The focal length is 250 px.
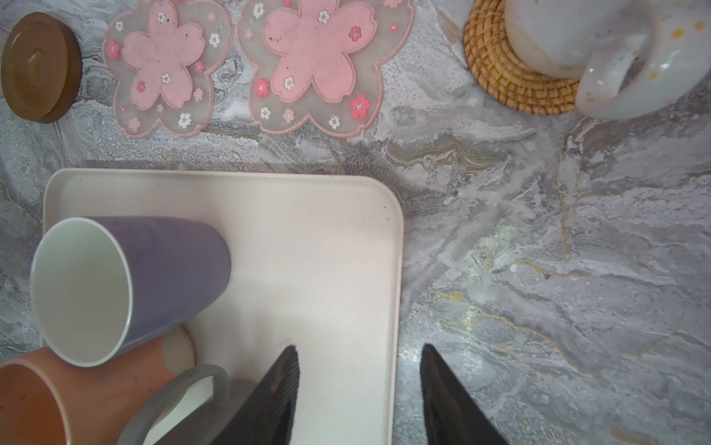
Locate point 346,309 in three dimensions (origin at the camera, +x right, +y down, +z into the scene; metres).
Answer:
(-0.009, 0.070, 0.203)

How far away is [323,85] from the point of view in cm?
20.7

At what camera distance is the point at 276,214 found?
21.7 centimetres

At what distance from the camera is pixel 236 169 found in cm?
22.9

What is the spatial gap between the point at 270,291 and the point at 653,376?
10.78 inches

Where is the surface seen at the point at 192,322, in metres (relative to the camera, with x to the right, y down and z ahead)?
(-0.157, 0.094, 0.239)

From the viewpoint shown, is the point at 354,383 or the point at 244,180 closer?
the point at 354,383

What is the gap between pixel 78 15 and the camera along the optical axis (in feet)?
0.894

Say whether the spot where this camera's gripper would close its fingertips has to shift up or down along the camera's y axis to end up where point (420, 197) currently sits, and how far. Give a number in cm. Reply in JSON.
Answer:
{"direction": "up", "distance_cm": 6.4}

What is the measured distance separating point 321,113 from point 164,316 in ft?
0.590

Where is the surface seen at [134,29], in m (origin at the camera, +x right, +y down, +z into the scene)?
(-0.226, -0.177, 0.253)

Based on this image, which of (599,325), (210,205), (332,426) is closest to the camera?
(599,325)

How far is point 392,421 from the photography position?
7.77 inches

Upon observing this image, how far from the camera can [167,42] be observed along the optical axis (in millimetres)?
243

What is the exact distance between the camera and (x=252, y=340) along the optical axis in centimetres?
22.4

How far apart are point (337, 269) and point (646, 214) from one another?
210mm

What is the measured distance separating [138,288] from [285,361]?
11.8 cm

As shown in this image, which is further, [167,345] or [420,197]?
[167,345]

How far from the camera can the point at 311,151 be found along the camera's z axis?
0.695ft

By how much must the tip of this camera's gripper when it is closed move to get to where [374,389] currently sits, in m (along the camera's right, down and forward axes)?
(0.015, 0.077, 0.104)

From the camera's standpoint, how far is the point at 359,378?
201mm

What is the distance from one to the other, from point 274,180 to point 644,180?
10.18 inches

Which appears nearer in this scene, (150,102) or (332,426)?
(332,426)

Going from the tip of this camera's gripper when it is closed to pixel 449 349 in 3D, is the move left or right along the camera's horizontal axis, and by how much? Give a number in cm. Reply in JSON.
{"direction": "right", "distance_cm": 7.0}

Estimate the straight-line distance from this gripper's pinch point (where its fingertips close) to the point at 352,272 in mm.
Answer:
108

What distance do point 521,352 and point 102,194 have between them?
410mm

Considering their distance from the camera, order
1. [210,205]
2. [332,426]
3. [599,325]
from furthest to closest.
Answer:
1. [210,205]
2. [332,426]
3. [599,325]
